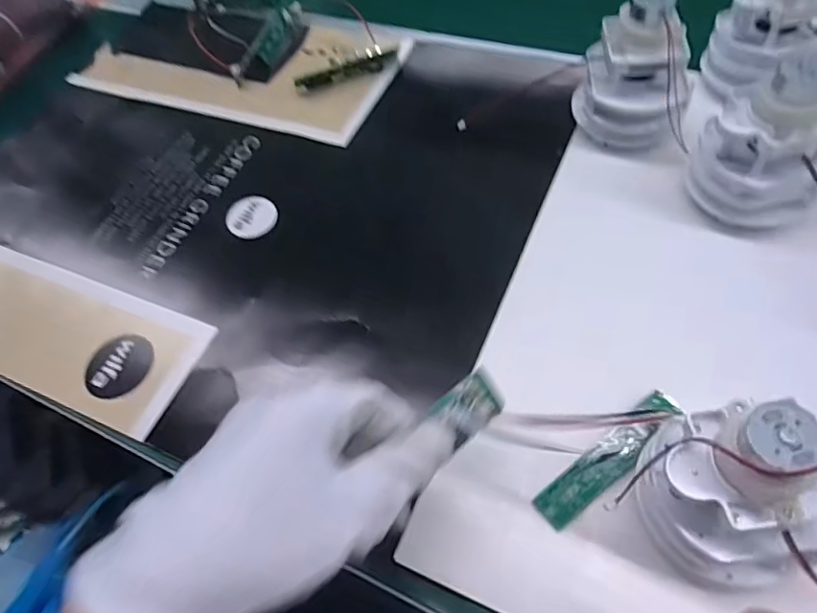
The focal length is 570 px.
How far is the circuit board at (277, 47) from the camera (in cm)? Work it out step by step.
Edge pixels: (297, 1), (239, 85)
Real size ≈ 8.7 cm
Size in pixels = √((297 - 239)² + (85 - 1)²) = 102 px
Distance from the camera = focal length · real size / size in pixels = 570 · 8.7 / 102 = 48.6 cm
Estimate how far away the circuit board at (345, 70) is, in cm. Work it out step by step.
Edge pixels: (294, 84), (396, 54)
Real size ≈ 8.5 cm
Size in pixels = √((396 - 294)² + (84 - 54)²) = 106 px
Distance from the camera = focal length · real size / size in pixels = 570 · 8.5 / 106 = 45.7 cm
